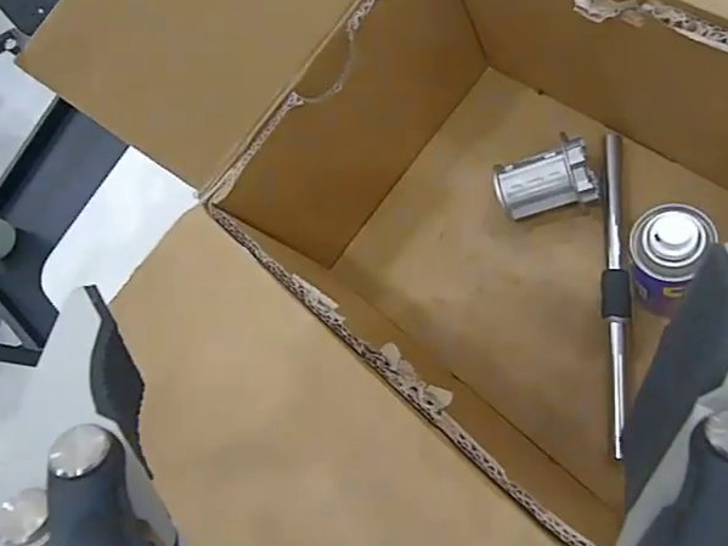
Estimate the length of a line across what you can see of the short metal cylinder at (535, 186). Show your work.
Real size ≈ 6.8 cm
Opposite edges: (499, 200), (590, 167)
Size in pixels = √((590 − 499)² + (200 − 167)²) = 97 px
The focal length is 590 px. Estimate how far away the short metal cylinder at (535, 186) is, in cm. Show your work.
Distance = focal length × real size / size in pixels = 590 × 6.8 / 97 = 41.4 cm
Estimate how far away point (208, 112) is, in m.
0.36
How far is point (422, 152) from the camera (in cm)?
50.1
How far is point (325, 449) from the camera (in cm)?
27.7
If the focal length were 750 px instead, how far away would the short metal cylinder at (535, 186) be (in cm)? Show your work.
Distance = focal length × real size / size in pixels = 750 × 6.8 / 97 = 52.6 cm
